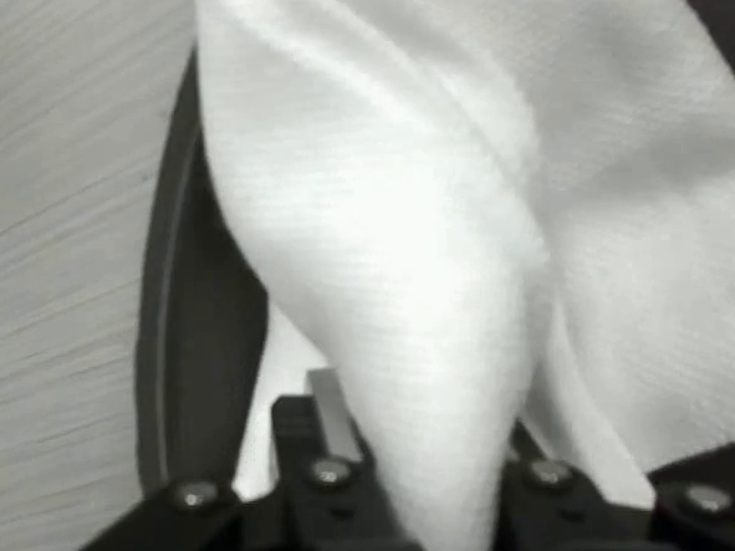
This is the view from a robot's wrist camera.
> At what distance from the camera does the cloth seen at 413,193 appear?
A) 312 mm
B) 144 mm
B) 144 mm
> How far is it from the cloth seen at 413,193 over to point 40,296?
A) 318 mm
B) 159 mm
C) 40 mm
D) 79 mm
B) 159 mm
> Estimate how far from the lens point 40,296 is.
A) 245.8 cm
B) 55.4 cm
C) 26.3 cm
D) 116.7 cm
C) 26.3 cm
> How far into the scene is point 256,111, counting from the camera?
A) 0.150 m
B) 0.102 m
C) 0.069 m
A) 0.150 m
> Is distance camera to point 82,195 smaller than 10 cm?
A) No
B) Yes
A) No
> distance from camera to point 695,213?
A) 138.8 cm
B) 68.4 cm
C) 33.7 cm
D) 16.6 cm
D) 16.6 cm
